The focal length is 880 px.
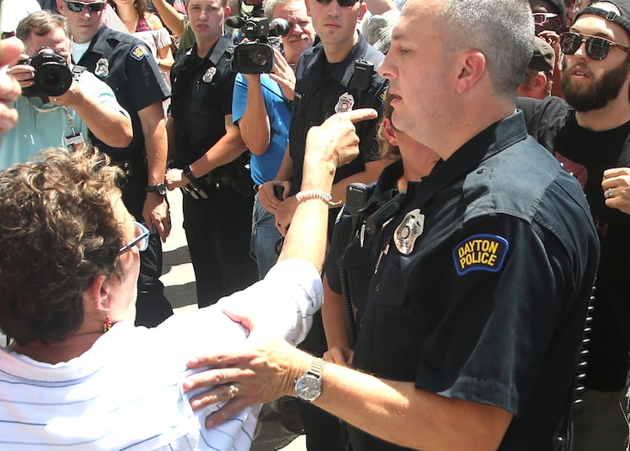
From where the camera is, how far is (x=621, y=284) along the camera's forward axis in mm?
2748

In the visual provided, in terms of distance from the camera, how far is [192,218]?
484 centimetres

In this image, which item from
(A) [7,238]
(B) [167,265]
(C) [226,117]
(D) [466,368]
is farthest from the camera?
(B) [167,265]

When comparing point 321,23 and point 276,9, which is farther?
point 276,9

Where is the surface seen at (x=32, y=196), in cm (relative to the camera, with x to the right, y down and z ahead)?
(-47, -5, 144)

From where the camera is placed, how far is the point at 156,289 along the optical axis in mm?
4428

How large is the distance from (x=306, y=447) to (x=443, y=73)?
7.79 feet

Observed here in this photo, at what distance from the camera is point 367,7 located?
20.2 feet

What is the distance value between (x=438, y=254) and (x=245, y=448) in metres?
0.57

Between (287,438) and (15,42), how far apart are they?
3.40 m

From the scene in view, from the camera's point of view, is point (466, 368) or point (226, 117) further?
point (226, 117)

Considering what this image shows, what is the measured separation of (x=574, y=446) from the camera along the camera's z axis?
2.82m

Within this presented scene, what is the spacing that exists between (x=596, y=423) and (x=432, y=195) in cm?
120

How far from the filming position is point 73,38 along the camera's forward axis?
4.73 metres

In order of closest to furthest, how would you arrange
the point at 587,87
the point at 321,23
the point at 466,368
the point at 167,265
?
1. the point at 466,368
2. the point at 587,87
3. the point at 321,23
4. the point at 167,265

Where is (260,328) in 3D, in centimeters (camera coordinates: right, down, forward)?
(-11, 20, 170)

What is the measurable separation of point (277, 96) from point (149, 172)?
0.77 m

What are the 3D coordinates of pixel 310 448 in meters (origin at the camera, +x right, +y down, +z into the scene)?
(-0.02, 0.97, 3.86)

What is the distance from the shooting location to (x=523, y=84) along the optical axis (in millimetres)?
3787

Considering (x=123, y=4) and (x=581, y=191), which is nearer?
(x=581, y=191)

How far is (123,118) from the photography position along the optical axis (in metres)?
4.08

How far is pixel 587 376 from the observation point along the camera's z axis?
276cm

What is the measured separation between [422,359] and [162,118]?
2996mm
